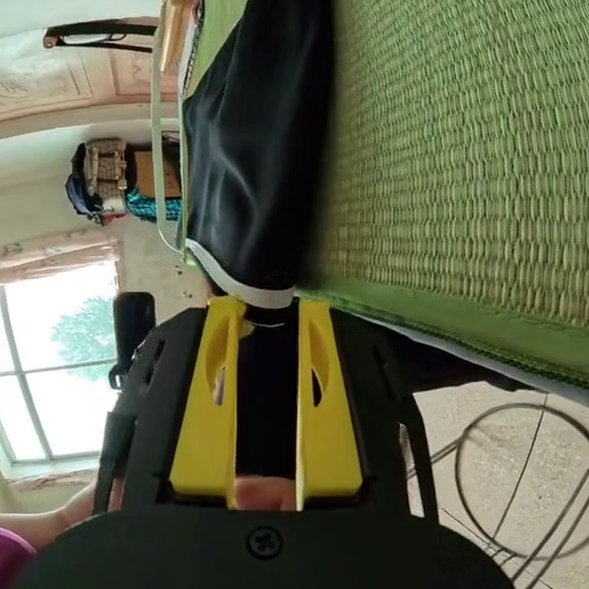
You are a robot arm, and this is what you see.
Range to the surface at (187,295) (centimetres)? Its depth is about 346.1 cm.
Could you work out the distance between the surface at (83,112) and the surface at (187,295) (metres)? Straight line: 2.256 m.
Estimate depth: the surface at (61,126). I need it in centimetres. Estimated at 168.1 cm.
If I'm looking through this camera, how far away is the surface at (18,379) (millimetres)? Around 2862 mm.
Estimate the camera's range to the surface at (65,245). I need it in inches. The camera is 106.5 in from the surface at (65,245).
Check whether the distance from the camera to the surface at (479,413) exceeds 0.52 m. Yes.
